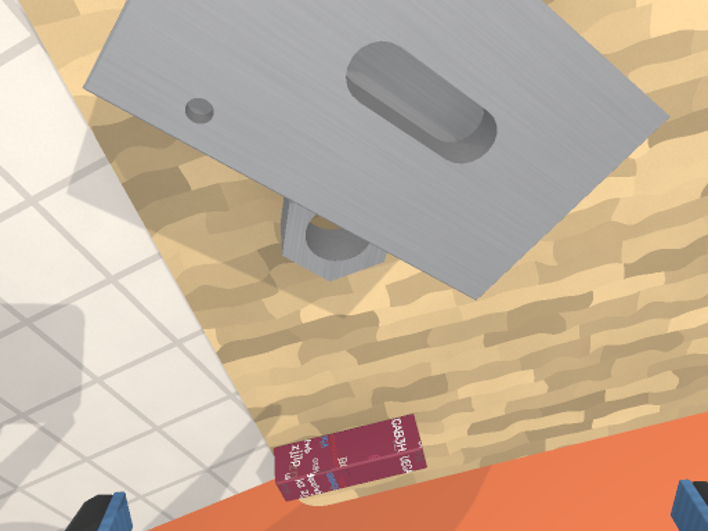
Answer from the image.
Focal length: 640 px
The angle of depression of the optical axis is 51 deg.
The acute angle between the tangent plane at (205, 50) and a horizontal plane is 0 deg.
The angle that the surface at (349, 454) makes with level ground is 90 deg.
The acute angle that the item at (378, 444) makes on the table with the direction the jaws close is 12 deg.
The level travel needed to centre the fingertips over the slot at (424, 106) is 0.03 m.
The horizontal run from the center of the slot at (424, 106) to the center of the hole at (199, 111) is 0.04 m.
